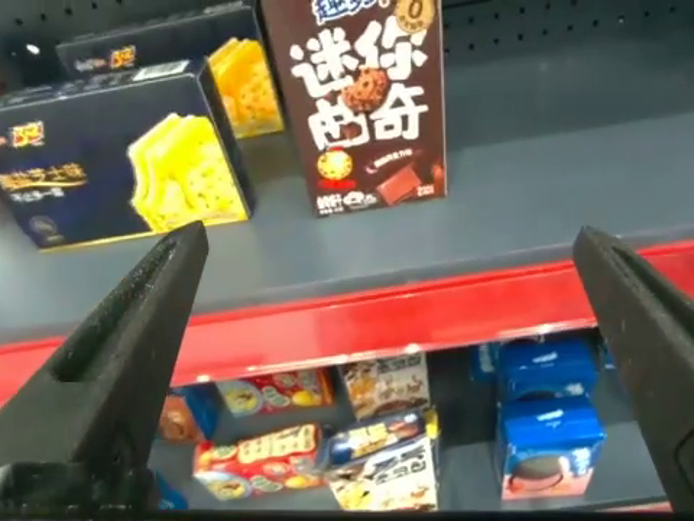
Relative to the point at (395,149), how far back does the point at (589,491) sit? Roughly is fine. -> around 0.26 metres
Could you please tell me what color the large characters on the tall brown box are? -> The large characters on the tall brown box are white.
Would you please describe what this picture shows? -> A two-fingered gripper is held in front of store-style shelves with a red front edge, holding boxed snacks such as dark blue and brown packages above and smaller red, blue and light-colored packages below.
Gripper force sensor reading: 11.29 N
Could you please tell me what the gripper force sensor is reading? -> 11.29 N
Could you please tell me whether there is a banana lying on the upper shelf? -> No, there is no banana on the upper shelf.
